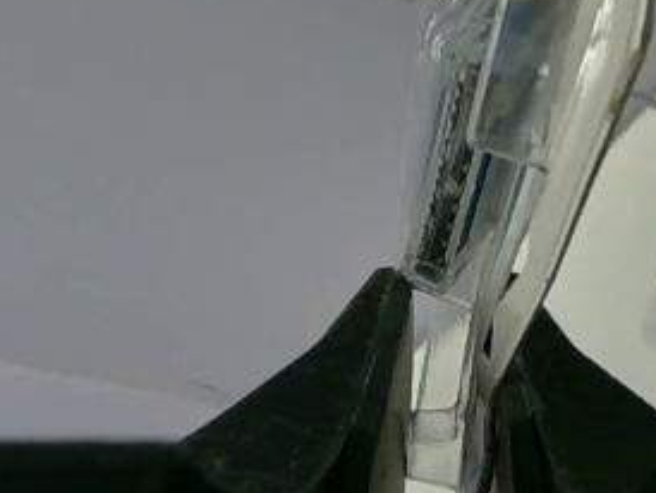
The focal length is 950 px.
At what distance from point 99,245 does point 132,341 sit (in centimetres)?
16.1

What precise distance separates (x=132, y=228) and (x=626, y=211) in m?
0.420

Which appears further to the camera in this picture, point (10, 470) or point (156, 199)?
point (156, 199)

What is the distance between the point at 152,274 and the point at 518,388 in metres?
0.823

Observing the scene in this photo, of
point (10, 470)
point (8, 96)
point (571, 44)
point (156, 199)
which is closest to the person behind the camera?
point (10, 470)

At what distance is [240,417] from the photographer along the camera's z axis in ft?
0.295

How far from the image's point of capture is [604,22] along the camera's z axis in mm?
96

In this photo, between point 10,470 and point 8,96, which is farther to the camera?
point 8,96

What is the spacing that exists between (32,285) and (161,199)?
0.189 metres

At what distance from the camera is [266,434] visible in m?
0.084

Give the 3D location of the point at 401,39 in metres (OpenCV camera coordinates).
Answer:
(0.051, -0.144, 0.646)

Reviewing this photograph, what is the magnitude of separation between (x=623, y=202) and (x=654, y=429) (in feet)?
2.040

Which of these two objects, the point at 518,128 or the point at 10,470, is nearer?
the point at 10,470

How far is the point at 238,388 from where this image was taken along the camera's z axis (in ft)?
3.488

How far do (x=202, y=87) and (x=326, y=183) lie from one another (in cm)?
13.7

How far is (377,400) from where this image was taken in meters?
0.094

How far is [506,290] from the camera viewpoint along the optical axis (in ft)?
0.375

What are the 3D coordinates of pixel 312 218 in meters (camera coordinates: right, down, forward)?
(-0.012, -0.024, 0.817)

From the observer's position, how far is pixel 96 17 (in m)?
0.651

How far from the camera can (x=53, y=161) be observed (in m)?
0.775

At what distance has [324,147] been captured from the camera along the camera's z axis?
74.2cm

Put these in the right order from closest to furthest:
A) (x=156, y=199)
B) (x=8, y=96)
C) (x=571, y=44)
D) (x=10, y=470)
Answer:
1. (x=10, y=470)
2. (x=571, y=44)
3. (x=8, y=96)
4. (x=156, y=199)

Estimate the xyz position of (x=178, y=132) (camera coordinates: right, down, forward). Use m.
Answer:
(-0.113, -0.088, 0.740)
